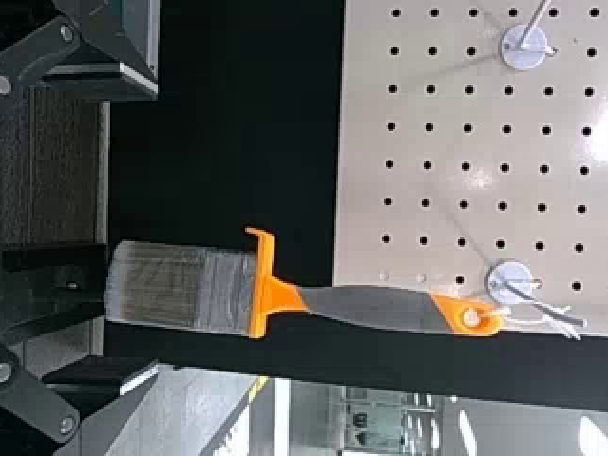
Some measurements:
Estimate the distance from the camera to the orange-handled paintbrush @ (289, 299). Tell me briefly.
Depth: 26.1 cm.
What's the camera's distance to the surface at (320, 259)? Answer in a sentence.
I'd say 43.4 cm.
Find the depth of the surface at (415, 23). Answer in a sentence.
I'd estimate 36.6 cm.
